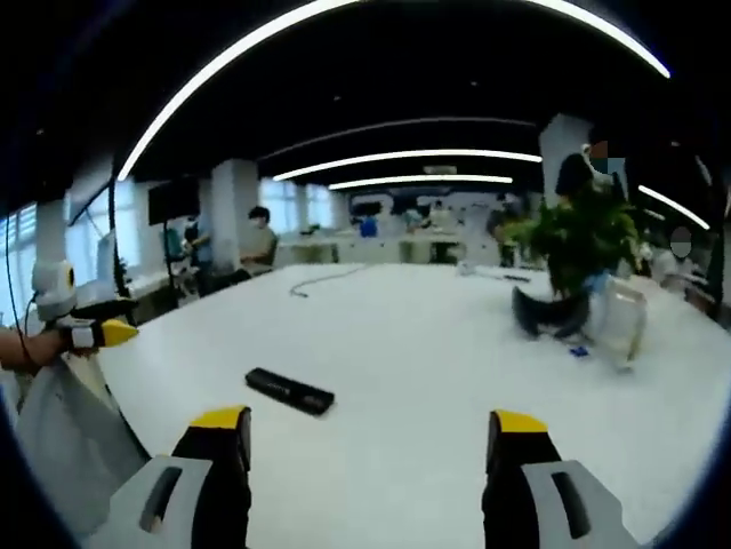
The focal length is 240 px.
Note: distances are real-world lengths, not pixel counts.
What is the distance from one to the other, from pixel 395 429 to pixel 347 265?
3.426 ft

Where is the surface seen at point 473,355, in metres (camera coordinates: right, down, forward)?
(0.175, 0.099, 0.365)

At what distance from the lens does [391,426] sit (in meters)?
0.24

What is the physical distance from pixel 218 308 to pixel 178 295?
5.012 feet

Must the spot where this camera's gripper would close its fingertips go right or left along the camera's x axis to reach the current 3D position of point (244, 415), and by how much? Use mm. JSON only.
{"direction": "left", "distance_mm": 67}

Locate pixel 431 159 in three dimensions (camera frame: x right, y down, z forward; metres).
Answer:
(1.337, -2.822, 4.381)

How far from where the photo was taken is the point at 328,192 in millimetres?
4939

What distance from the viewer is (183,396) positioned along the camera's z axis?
27.5cm

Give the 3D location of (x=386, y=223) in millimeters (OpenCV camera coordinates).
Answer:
(272, -992, 3281)

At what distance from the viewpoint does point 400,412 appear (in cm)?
26.5

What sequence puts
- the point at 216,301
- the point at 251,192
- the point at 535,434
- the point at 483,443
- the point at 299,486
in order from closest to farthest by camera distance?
the point at 535,434, the point at 299,486, the point at 483,443, the point at 216,301, the point at 251,192

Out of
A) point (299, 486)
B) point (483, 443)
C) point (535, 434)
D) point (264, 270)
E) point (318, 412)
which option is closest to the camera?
point (535, 434)

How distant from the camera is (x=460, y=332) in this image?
1.474 feet

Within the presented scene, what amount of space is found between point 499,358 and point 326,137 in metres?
3.81

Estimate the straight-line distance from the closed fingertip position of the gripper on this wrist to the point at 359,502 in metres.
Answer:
0.13

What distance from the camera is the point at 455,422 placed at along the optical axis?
23.6 centimetres

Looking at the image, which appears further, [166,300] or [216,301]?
[166,300]

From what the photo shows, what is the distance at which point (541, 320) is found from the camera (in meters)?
0.40

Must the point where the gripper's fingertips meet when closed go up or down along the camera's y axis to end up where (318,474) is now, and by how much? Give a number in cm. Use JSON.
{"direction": "down", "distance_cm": 11.6}

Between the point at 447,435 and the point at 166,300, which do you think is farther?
the point at 166,300

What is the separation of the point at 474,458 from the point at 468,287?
62.2 cm

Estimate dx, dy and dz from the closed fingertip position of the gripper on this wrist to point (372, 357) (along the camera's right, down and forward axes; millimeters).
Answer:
(-2, 48, 265)

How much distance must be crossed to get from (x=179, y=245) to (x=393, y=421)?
197.3 centimetres

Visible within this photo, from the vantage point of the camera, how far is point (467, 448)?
0.20 m

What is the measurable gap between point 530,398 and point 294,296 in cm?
68.7

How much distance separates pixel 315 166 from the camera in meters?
4.26

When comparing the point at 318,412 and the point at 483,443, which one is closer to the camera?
the point at 483,443
